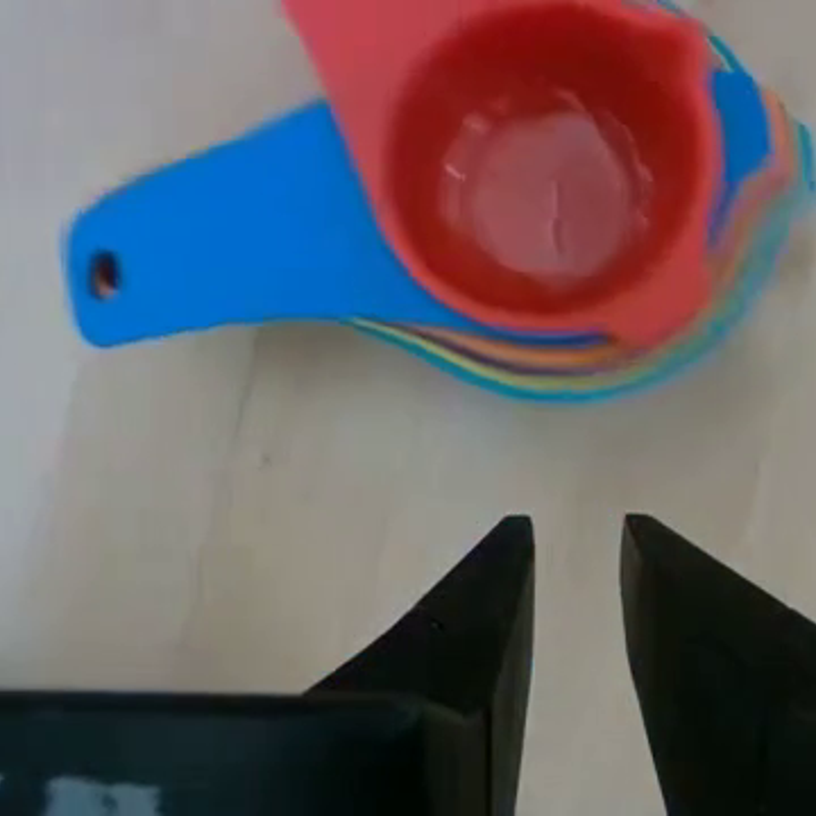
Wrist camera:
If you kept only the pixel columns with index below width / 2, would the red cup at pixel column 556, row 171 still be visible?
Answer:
no
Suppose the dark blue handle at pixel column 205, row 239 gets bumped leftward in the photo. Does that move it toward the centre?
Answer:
no
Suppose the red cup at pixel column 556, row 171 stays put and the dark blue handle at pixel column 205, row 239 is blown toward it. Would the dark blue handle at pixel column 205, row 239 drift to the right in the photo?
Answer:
yes
